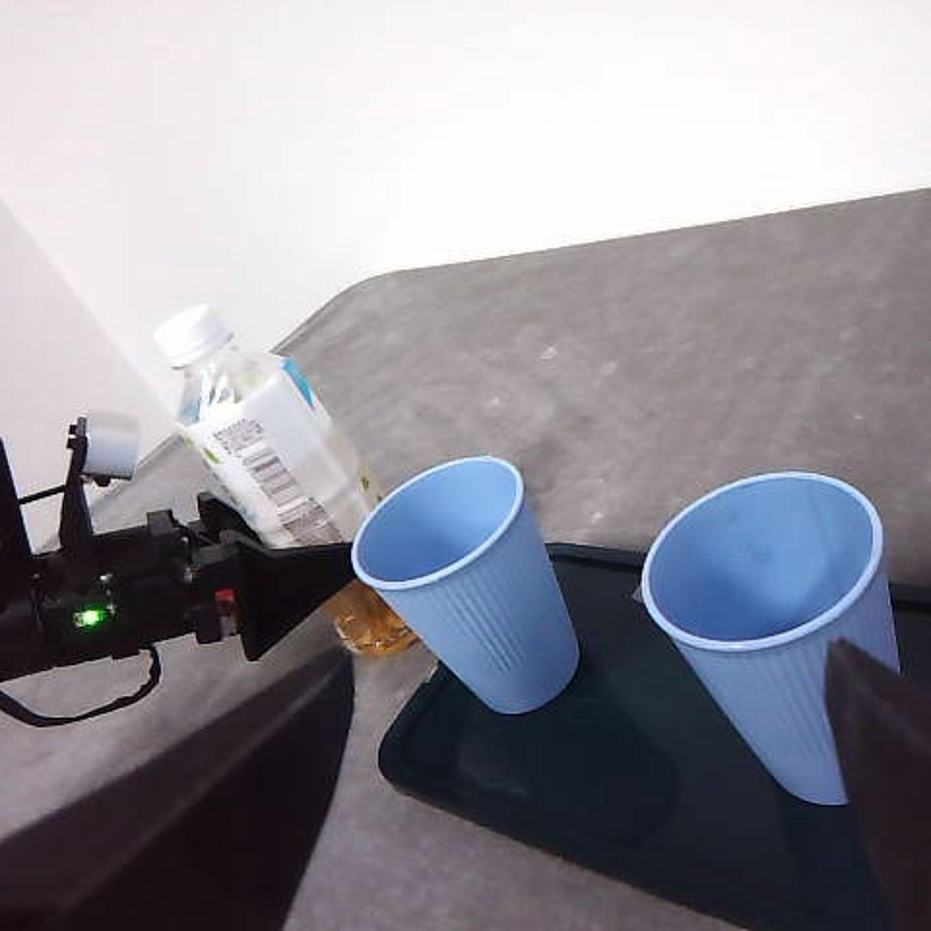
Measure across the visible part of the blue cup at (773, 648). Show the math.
Actual size ≈ 7.1 cm
Endpoints: (713, 694), (883, 566)
Size in the image = sqrt((883 - 713)^2 + (694 - 566)^2) = 213 px
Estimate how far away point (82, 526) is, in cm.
39.3
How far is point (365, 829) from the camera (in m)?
0.41
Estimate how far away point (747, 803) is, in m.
0.34
